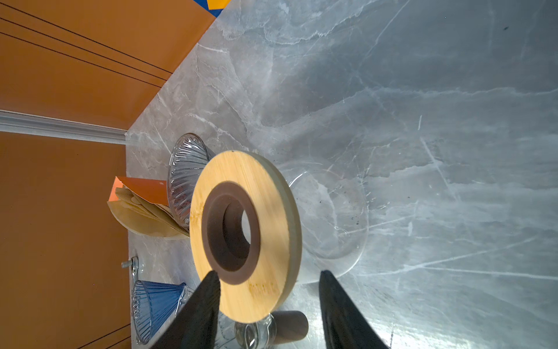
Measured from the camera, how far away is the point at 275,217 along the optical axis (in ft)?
0.336

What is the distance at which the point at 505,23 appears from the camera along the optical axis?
0.444 ft

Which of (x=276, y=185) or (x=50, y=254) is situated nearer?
(x=276, y=185)

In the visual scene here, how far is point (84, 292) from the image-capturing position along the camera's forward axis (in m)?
0.598

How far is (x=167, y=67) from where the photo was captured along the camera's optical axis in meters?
0.499

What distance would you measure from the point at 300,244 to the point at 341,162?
12.7cm

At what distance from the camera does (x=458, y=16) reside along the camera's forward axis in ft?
0.494

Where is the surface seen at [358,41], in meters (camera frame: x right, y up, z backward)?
(0.088, 0.121, -0.198)

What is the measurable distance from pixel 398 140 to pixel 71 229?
2.864ft

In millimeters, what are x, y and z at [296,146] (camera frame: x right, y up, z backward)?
(30, 26, -242)

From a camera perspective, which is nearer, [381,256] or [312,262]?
[381,256]

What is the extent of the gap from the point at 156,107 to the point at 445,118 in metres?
0.612

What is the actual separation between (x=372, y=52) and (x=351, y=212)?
147mm

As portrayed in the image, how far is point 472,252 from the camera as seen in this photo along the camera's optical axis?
0.464 feet

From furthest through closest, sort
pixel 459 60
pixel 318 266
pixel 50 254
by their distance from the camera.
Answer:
pixel 50 254 > pixel 318 266 > pixel 459 60

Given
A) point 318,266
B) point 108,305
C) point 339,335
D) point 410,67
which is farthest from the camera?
point 108,305

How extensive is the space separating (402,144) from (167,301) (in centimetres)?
43.1

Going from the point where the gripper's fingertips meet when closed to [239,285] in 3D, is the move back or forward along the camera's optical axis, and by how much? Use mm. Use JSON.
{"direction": "forward", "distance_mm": 23}

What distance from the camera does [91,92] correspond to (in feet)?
1.759

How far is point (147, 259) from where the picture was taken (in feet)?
1.772

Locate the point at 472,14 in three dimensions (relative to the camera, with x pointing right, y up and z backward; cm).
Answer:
(15.0, 10.8, -14.6)

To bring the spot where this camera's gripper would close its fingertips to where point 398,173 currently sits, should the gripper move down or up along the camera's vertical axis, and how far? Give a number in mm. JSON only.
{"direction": "up", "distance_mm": 47}

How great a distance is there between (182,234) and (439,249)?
394 millimetres

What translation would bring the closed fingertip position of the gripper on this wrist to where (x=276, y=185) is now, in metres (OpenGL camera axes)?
(0.003, 0.042, -0.010)

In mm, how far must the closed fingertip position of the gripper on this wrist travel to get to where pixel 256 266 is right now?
17

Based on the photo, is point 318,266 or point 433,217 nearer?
point 433,217

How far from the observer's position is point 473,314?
140 mm
